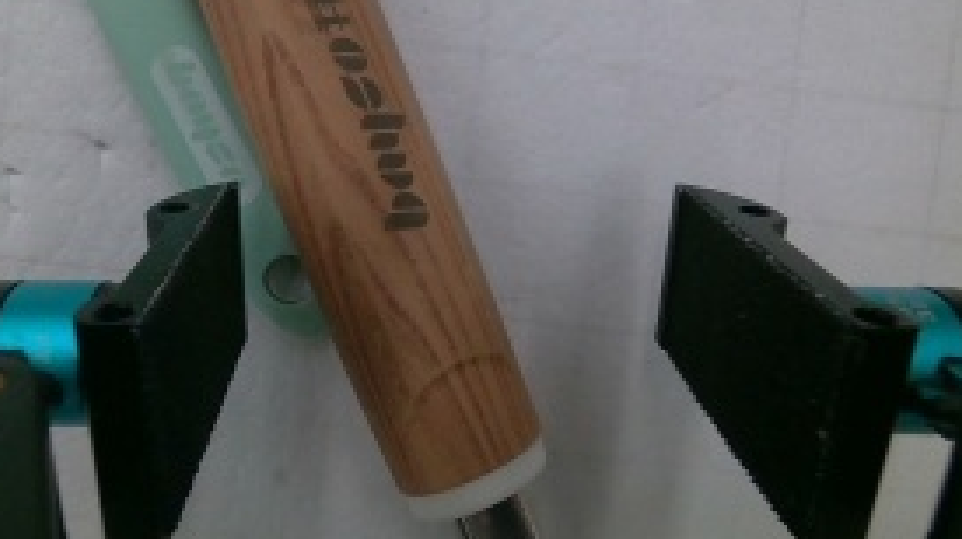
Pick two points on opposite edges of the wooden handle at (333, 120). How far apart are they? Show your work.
Actual size ≈ 2.1 cm
Edges: (261, 149), (411, 91)
Apparent size = √((411 − 261)² + (149 − 91)²) = 161 px
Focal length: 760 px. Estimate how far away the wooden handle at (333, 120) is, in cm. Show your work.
Depth = focal length × actual size ÷ apparent size = 760 × 2.1 ÷ 161 = 9.9 cm
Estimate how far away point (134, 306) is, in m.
0.067
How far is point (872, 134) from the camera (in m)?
0.116
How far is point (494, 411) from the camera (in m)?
0.094
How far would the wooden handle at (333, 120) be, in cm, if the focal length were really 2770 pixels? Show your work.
Depth = focal length × actual size ÷ apparent size = 2770 × 2.1 ÷ 161 = 36.1 cm
